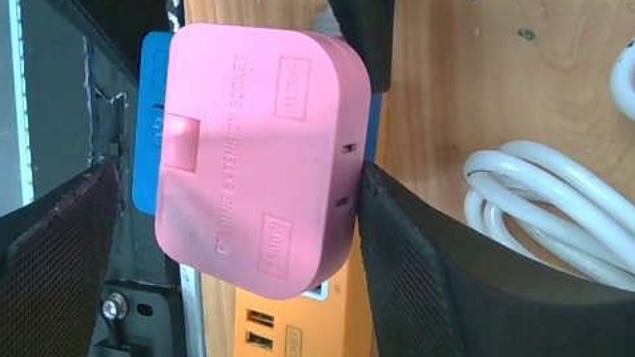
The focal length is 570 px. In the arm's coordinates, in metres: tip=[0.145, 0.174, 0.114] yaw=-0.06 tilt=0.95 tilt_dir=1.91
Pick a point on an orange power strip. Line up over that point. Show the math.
Orange power strip: at (304, 335)
Going straight down, the gripper lands at: (235, 173)
Offset right in the image ≈ -0.013 m (as if seen from straight overhead; perspective puts the point's pixel right of the landing spot)
Offset up in the image ≈ -0.073 m
Image right, in the arm's axes = (cos(yaw), sin(yaw)) = (cos(-0.06), sin(-0.06)) = (0.998, -0.060)
Image up, in the arm's axes = (-sin(yaw), cos(yaw)) = (0.060, 0.998)
Move = offset right · image right + offset up · image up = -0.013 · (0.998, -0.060) + (-0.073) · (0.060, 0.998) = (-0.017, -0.072) m
New position = tip + move = (0.145, 0.174) + (-0.017, -0.072) = (0.128, 0.102) m
Length of the move = √((-0.017)² + (-0.072)²) = 0.074 m
Lined up to begin with (within 0.02 m)? 0.074 ≥ 0.02, so no
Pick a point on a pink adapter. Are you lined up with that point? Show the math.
Pink adapter: at (265, 87)
Going straight down, the gripper lands at: (235, 173)
Offset right in the image ≈ 0.013 m
Offset up in the image ≈ 0.022 m
Image right, in the arm's axes = (cos(yaw), sin(yaw)) = (cos(-0.06), sin(-0.06)) = (0.998, -0.060)
Image up, in the arm's axes = (-sin(yaw), cos(yaw)) = (0.060, 0.998)
Move = offset right · image right + offset up · image up = 0.013 · (0.998, -0.060) + 0.022 · (0.060, 0.998) = (0.014, 0.021) m
New position = tip + move = (0.145, 0.174) + (0.014, 0.021) = (0.159, 0.195) m
Length of the move = √(0.014² + 0.021²) = 0.025 m
Lined up (within 0.02 m)? 0.025 ≥ 0.02, so no
